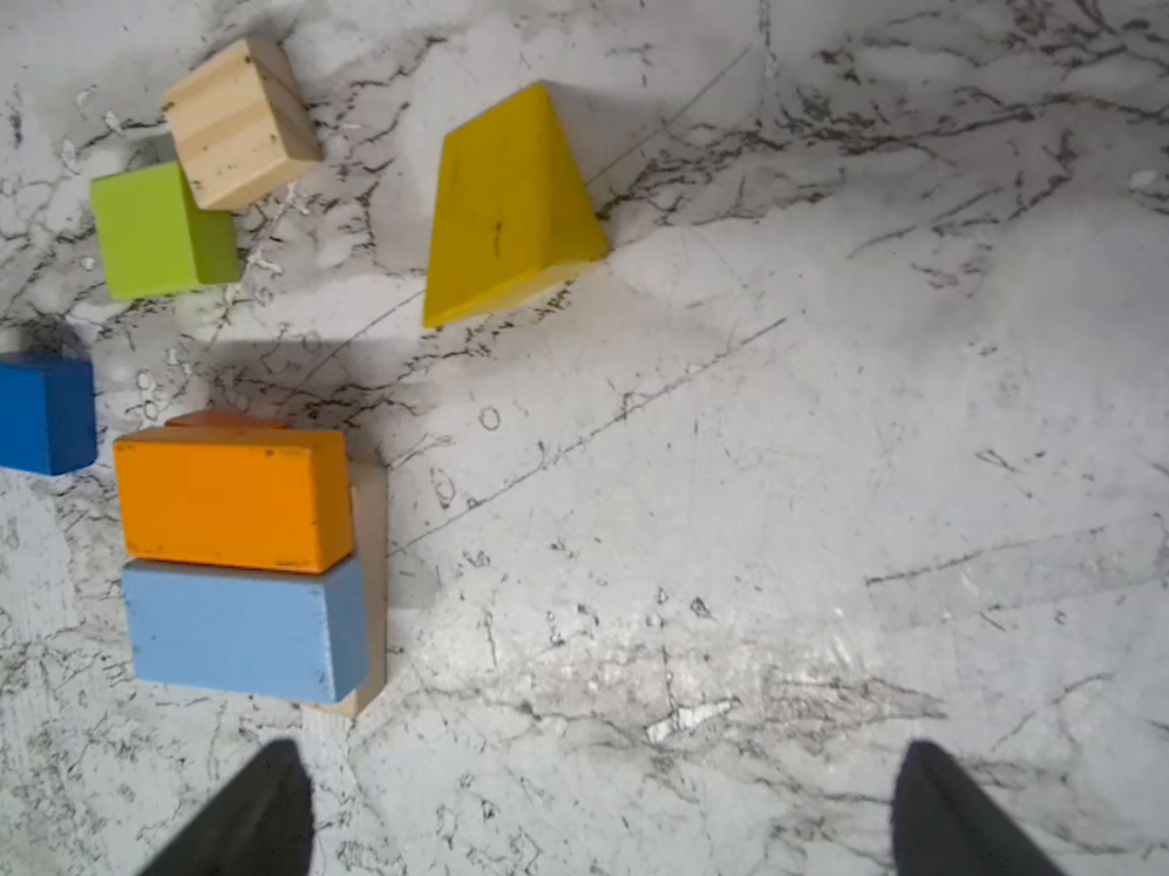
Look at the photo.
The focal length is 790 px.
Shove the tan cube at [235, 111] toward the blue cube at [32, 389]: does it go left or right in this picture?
Left
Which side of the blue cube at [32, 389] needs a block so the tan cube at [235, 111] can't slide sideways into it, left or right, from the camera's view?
Right
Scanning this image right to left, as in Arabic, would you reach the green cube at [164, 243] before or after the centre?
After
